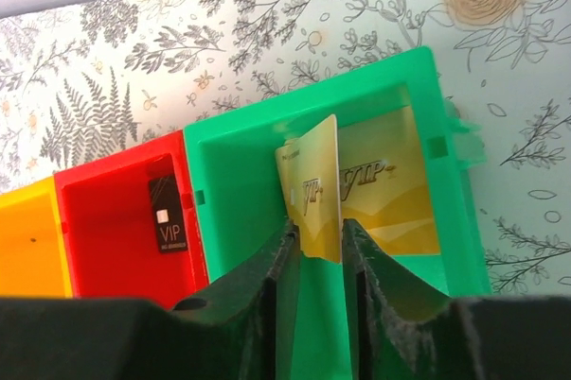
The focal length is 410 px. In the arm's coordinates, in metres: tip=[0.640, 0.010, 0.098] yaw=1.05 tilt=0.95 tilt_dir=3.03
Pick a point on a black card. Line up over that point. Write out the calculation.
Black card: at (168, 217)
Where the gripper would land: (382, 208)
Gap right in the image: about -0.159 m
Gap up in the image: about -0.015 m
Image right, in the arm's axes = (cos(yaw), sin(yaw)) = (cos(1.05), sin(1.05)) = (0.498, 0.867)
Image up, in the arm's axes = (-sin(yaw), cos(yaw)) = (-0.867, 0.498)
Move = gap right * image right + gap up * image up = -0.159 * (0.498, 0.867) + (-0.015) * (-0.867, 0.498) = (-0.066, -0.145) m
Goal = tip + move = (0.640, 0.010) + (-0.066, -0.145) = (0.574, -0.135) m
Length of the move = sqrt((-0.066)^2 + (-0.145)^2) = 0.159 m
Lined up already (within 0.02 m)? 0.159 >= 0.02, so no
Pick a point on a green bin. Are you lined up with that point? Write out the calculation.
Green bin: at (230, 170)
Where the gripper would land: (382, 208)
Gap right in the image: about -0.064 m
Gap up in the image: about 0.019 m
Image right, in the arm's axes = (cos(yaw), sin(yaw)) = (cos(1.05), sin(1.05)) = (0.498, 0.867)
Image up, in the arm's axes = (-sin(yaw), cos(yaw)) = (-0.867, 0.498)
Move = gap right * image right + gap up * image up = -0.064 * (0.498, 0.867) + 0.019 * (-0.867, 0.498) = (-0.048, -0.046) m
Goal = tip + move = (0.640, 0.010) + (-0.048, -0.046) = (0.592, -0.036) m
Length of the move = sqrt((-0.048)^2 + (-0.046)^2) = 0.066 m
Lined up (within 0.02 m)? 0.066 >= 0.02, so no
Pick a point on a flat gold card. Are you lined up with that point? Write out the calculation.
Flat gold card: at (391, 189)
Where the gripper would land: (382, 208)
Gap right in the image: about 0.005 m
Gap up in the image: about 0.009 m
Image right, in the arm's axes = (cos(yaw), sin(yaw)) = (cos(1.05), sin(1.05)) = (0.498, 0.867)
Image up, in the arm's axes = (-sin(yaw), cos(yaw)) = (-0.867, 0.498)
Move = gap right * image right + gap up * image up = 0.005 * (0.498, 0.867) + 0.009 * (-0.867, 0.498) = (-0.005, 0.009) m
Goal = tip + move = (0.640, 0.010) + (-0.005, 0.009) = (0.635, 0.019) m
Length of the move = sqrt((-0.005)^2 + 0.009^2) = 0.010 m
Lined up (within 0.02 m)? 0.010 < 0.02, so yes
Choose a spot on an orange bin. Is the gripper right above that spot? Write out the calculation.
Orange bin: at (12, 246)
Where the gripper would land: (382, 208)
Gap right in the image: about -0.298 m
Gap up in the image: about -0.042 m
Image right, in the arm's axes = (cos(yaw), sin(yaw)) = (cos(1.05), sin(1.05)) = (0.498, 0.867)
Image up, in the arm's axes = (-sin(yaw), cos(yaw)) = (-0.867, 0.498)
Move = gap right * image right + gap up * image up = -0.298 * (0.498, 0.867) + (-0.042) * (-0.867, 0.498) = (-0.112, -0.279) m
Goal = tip + move = (0.640, 0.010) + (-0.112, -0.279) = (0.528, -0.269) m
Length of the move = sqrt((-0.112)^2 + (-0.279)^2) = 0.301 m
Lined up (within 0.02 m)? 0.301 >= 0.02, so no
